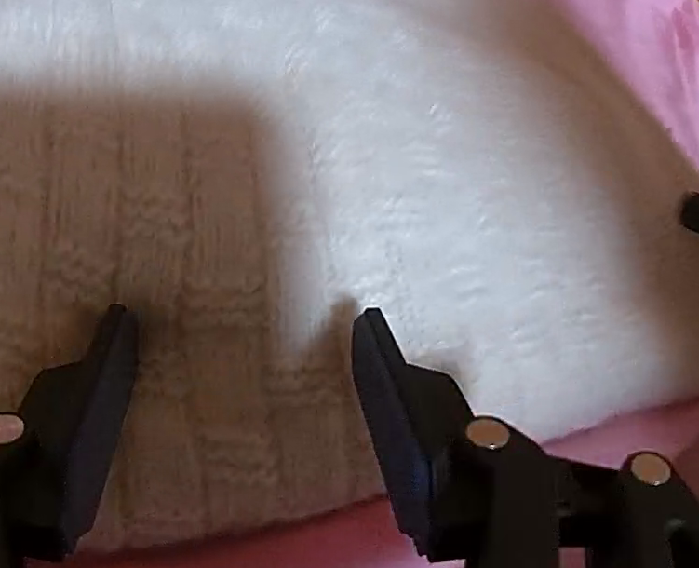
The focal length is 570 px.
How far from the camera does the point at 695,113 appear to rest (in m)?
0.542

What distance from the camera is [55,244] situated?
0.121m

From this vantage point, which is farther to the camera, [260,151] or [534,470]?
[260,151]

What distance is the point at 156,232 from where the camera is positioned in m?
0.134

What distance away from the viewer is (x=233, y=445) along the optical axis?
0.122 meters

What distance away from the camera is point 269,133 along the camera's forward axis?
16.2 cm

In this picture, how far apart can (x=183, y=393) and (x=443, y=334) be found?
0.072 meters

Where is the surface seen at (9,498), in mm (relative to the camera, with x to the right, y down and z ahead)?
(-45, 33, 67)

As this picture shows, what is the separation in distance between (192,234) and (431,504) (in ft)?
0.293

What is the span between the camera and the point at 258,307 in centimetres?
13.8

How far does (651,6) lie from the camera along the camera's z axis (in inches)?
23.31

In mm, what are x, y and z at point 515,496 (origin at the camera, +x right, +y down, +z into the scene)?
(25, 31, 77)

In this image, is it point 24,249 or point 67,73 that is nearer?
point 24,249

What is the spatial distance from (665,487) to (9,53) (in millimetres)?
188

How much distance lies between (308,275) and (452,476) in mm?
75

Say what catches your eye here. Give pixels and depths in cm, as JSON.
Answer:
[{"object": "white knitted sweater", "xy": [148, 28], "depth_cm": 16.2}]

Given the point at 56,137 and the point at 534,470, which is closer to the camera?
the point at 534,470

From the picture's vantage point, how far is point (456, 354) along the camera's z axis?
0.514ft
